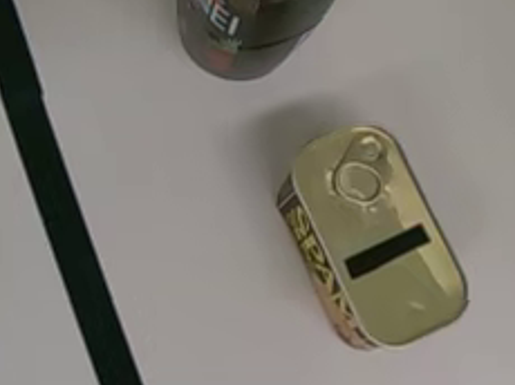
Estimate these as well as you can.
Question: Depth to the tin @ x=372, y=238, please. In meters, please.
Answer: It's 0.399 m away.

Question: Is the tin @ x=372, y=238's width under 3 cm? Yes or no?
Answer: no

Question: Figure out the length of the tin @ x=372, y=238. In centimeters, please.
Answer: I make the tin @ x=372, y=238 about 9.9 cm.

